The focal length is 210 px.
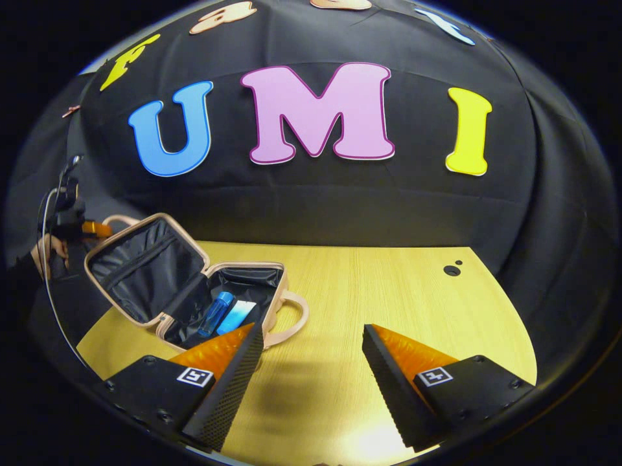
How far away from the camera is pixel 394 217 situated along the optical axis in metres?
0.57

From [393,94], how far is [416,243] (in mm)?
516

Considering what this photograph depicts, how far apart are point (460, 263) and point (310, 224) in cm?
50.8

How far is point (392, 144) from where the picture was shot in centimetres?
43.0

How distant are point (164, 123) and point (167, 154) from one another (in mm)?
109

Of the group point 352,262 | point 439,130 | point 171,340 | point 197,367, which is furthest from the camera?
point 352,262

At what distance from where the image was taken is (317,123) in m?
0.41

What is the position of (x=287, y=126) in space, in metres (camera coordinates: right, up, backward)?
(-0.053, 0.283, -0.423)

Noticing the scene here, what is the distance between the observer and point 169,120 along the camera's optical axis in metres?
0.39

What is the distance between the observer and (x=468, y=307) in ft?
1.22

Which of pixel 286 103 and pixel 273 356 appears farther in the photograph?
pixel 286 103

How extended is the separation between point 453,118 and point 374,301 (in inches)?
22.87

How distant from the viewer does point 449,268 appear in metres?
0.52

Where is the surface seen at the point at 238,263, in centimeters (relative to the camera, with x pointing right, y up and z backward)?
(-19.4, -9.0, -52.1)

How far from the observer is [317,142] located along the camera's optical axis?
0.44 m

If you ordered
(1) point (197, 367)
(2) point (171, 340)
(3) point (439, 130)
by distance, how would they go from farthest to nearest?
(3) point (439, 130) → (2) point (171, 340) → (1) point (197, 367)

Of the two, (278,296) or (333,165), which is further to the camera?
(333,165)

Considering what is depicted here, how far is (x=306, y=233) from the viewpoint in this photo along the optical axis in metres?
0.64

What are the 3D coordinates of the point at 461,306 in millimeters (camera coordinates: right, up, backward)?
(373, -201, -380)

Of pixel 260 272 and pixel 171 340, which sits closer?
pixel 171 340

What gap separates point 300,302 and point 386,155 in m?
0.43

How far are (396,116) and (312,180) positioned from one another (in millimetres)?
284

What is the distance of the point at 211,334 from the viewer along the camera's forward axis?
366 mm
